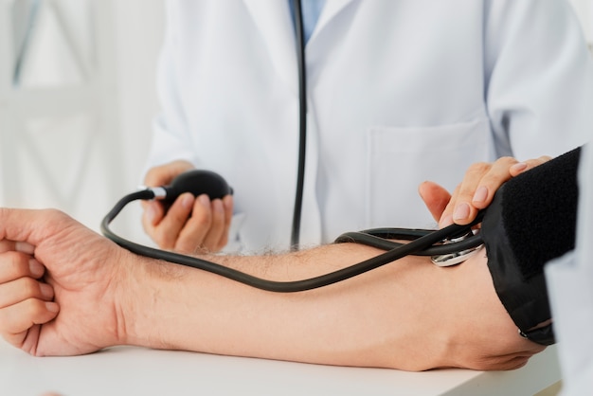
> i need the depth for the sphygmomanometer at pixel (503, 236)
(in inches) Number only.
32.1
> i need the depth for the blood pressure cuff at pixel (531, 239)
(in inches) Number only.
31.4
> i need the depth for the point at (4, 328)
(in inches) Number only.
38.3
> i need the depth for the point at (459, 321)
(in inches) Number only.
34.3
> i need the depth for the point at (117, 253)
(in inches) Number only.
39.6
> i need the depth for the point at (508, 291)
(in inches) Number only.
32.3
